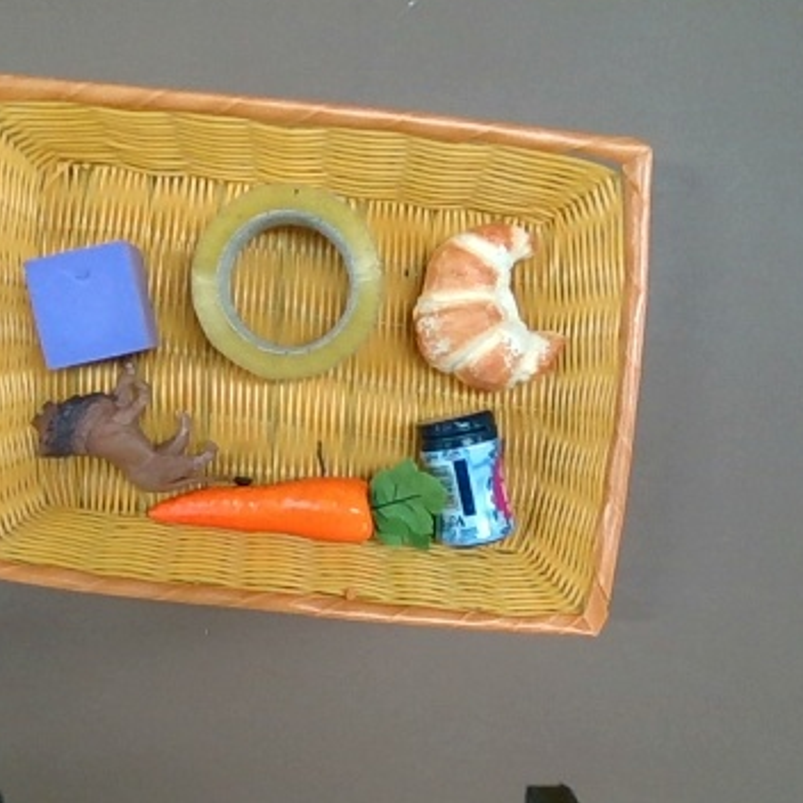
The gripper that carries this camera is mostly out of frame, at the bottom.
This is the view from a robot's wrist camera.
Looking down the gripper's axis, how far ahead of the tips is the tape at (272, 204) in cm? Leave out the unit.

36.2

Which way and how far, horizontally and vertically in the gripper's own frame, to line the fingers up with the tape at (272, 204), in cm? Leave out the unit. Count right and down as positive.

(-1.7, -17.7)

